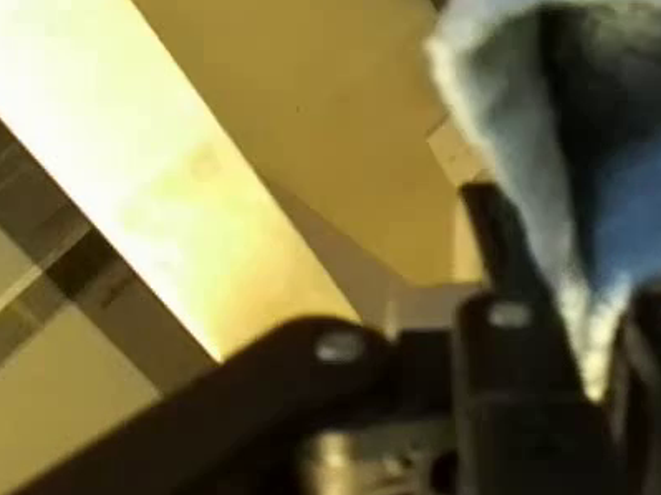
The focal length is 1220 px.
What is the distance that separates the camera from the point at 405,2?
975 millimetres

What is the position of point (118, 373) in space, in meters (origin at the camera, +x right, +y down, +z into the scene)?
(-0.086, 0.050, 0.496)

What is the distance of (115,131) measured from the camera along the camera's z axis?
0.433 m

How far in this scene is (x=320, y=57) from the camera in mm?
953

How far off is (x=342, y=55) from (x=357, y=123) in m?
0.067

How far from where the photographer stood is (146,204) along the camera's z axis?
1.489ft

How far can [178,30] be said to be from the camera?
0.868m

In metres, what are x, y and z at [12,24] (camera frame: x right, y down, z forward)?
(-0.104, -0.073, 0.390)

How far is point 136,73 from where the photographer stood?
1.400ft

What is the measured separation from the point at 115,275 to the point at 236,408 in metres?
0.364

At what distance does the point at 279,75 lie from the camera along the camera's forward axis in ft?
3.080

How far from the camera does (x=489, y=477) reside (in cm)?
9.6

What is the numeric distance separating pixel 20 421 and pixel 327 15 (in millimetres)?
532

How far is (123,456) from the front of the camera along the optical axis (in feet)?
0.349

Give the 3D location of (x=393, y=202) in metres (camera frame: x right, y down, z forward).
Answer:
(0.055, -0.040, 1.072)
